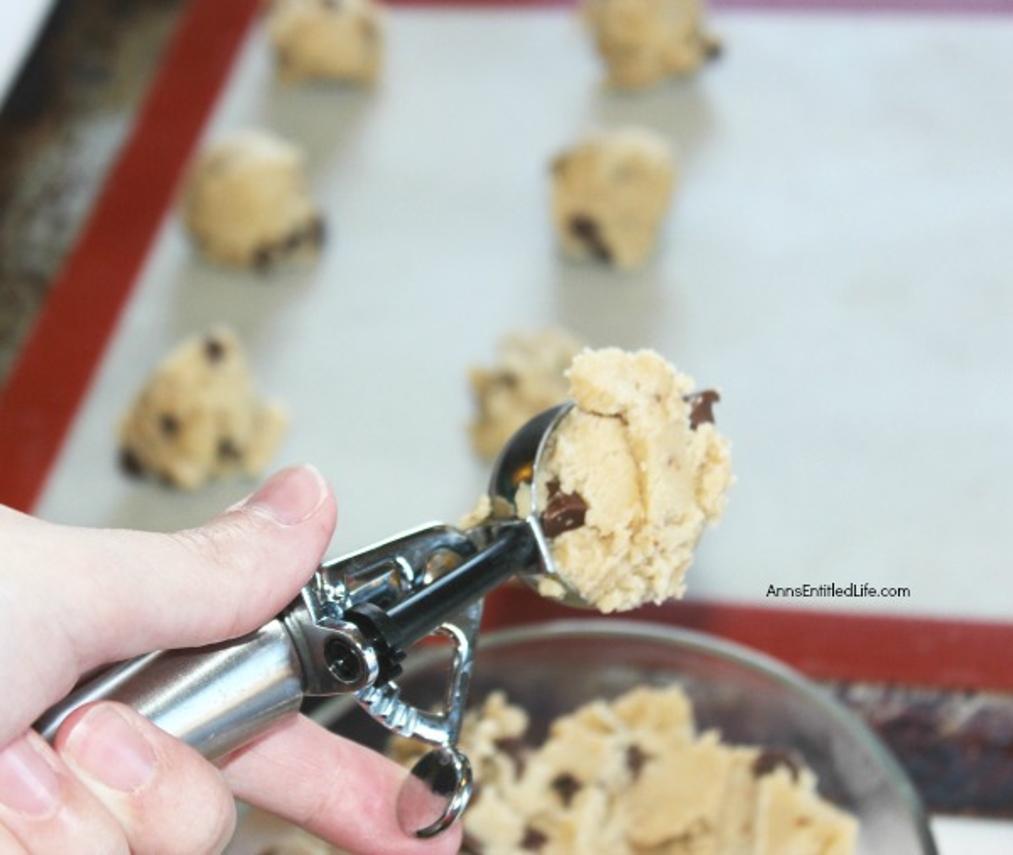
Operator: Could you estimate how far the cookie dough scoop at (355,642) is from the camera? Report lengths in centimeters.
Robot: Close to 31.9 cm.
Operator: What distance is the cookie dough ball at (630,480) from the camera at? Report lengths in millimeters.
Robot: Close to 371 mm.
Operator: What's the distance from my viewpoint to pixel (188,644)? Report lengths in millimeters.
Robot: Close to 326 mm.
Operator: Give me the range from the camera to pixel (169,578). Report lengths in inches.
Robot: Somewhere near 12.9 in.
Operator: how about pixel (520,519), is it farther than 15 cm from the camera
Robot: yes
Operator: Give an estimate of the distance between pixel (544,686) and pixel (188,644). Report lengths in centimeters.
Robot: It comes to 13.1 cm.
